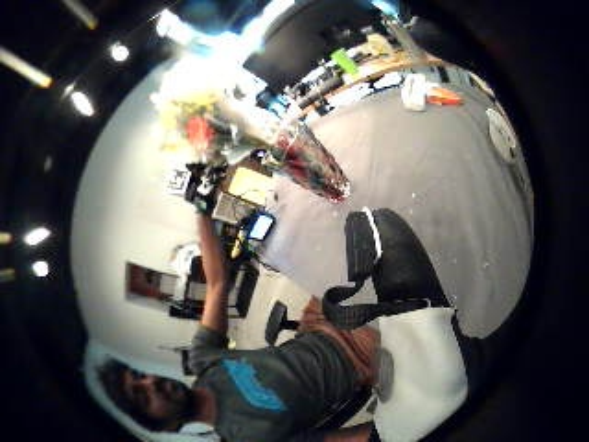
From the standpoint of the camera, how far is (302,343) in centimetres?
36.7

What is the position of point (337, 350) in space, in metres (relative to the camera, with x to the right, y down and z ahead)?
(0.161, 0.364, 0.330)

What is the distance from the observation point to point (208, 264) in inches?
16.89

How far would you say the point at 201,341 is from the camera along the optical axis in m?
0.321

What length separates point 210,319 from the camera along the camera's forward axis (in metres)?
0.381

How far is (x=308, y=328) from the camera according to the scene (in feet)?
1.578

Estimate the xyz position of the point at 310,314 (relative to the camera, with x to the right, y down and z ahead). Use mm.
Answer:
(102, 336, 516)

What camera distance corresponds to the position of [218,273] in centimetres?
44.5

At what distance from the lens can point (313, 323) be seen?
0.472m

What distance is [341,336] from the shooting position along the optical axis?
0.371 m

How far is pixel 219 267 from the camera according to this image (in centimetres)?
44.7
